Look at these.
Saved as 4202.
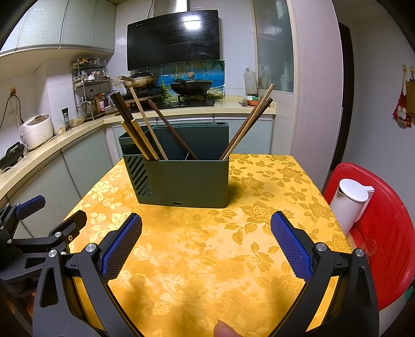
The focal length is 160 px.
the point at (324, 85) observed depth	54.0 cm
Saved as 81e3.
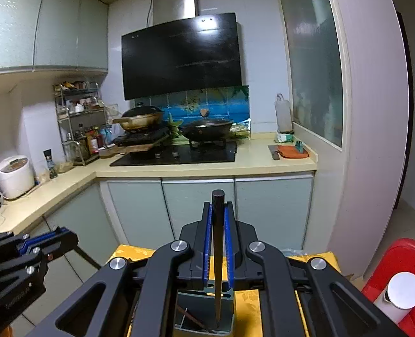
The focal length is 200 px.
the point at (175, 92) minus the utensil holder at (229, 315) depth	111.7 cm
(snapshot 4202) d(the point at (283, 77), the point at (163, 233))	95.4 cm
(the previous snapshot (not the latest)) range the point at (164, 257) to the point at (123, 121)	23.0 cm
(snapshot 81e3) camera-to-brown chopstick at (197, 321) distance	25.0 cm
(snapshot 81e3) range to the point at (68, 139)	116.4 cm
